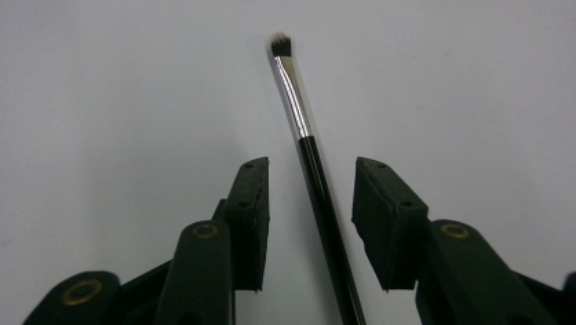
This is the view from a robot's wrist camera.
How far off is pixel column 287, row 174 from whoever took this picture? 13.2 centimeters
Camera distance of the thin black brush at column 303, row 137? 13.5 centimeters
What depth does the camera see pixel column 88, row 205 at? 12.1 centimeters
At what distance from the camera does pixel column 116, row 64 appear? 13.6 centimeters
